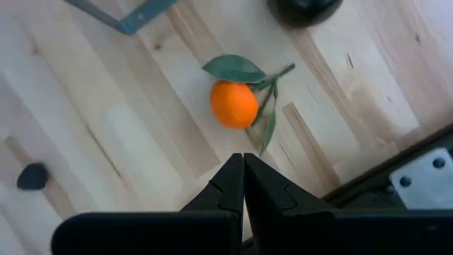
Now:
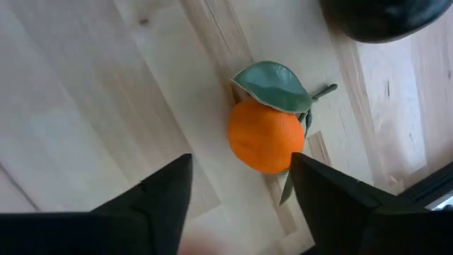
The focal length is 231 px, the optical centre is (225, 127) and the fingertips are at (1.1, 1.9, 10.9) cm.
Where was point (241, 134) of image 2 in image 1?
[215, 103]
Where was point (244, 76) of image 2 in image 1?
[211, 65]
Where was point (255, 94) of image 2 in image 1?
[216, 75]
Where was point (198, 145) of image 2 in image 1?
[200, 121]
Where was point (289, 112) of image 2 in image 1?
[239, 83]
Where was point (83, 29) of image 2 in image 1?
[127, 57]
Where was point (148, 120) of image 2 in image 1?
[167, 107]
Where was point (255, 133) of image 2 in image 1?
[221, 100]
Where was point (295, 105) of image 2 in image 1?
[247, 79]
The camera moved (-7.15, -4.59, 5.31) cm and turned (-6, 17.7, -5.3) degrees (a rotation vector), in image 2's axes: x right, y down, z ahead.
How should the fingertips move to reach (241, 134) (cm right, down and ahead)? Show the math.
In image 1: (215, 103)
Lens distortion: small
Without the rotation = (215, 103) rotated by (6, -17.7, 5.3) degrees = (143, 71)
Disparity in x = 143 − 241 = -98 px
Pixels from centre = 143 − 225 = -82 px
Depth = (focal length × move right − pixels from centre × move ahead) ÷ disparity = (231 × (-7.15) − (-82) × 5.31) ÷ (-98) = (-1651.65 − (-435.42)) ÷ (-98) = -1216.23 ÷ (-98) = 12.4 cm
Right of the camera = (x − centre x) × depth ÷ focal length = (241 − 225) × 12.4 ÷ 231 = 0.9 cm
Down from the camera = (y − centre y) × depth ÷ focal length = (134 − 127) × 12.4 ÷ 231 = 0.4 cm
Offset = (right, down, depth) − fingertips = (0.9, 0.4, 12.4) − (1.1, 1.9, 10.9) = (-0.2, -1.5, 1.5) cm
Would the fingertips close on that exact spot? no
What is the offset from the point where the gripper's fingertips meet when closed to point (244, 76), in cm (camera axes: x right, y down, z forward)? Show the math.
In image 1: (211, 65)
Lens distortion: small
Without the rotation = (211, 65) rotated by (6, -17.7, 5.3) degrees = (142, 28)
Disparity in x = 142 − 244 = -102 px
Pixels from centre = 142 − 225 = -83 px
Depth = (focal length × move right − pixels from centre × move ahead) ÷ disparity = (231 × (-7.15) − (-83) × 5.31) ÷ (-102) = (-1651.65 − (-440.73)) ÷ (-102) = -1210.92 ÷ (-102) = 11.9 cm
Right of the camera = (x − centre x) × depth ÷ focal length = (244 − 225) × 11.9 ÷ 231 = 1.0 cm
Down from the camera = (y − centre y) × depth ÷ focal length = (76 − 127) × 11.9 ÷ 231 = -2.6 cm
Offset = (right, down, depth) − fingertips = (1.0, -2.6, 11.9) − (1.1, 1.9, 10.9) = (-0.1, -4.5, 1.0) cm
Would the fingertips close on that exact spot? no
